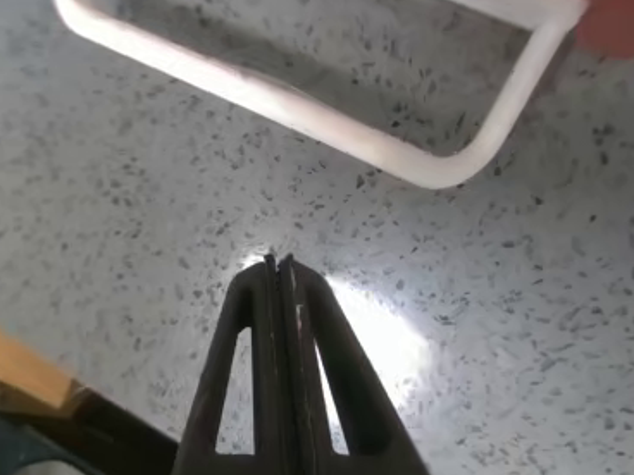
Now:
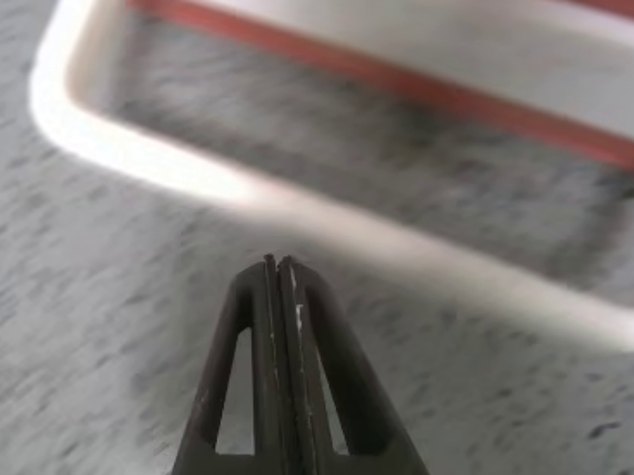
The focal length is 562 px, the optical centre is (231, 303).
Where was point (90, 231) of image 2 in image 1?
out of view
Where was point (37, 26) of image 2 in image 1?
out of view
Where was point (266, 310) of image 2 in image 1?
on the gripper
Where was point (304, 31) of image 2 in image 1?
out of view
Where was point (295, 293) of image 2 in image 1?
on the gripper
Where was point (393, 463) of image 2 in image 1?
on the gripper
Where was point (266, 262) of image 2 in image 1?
on the gripper
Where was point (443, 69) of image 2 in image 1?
out of view
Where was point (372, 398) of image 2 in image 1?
on the gripper
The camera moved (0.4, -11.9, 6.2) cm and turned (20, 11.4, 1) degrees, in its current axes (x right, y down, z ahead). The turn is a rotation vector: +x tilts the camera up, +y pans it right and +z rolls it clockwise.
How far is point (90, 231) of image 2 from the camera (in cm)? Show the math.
In image 1: out of view, so can't triangulate
Estimated depth ≈ 16.8 cm
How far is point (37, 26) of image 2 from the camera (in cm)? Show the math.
In image 1: out of view, so can't triangulate
Estimated depth ≈ 17.6 cm
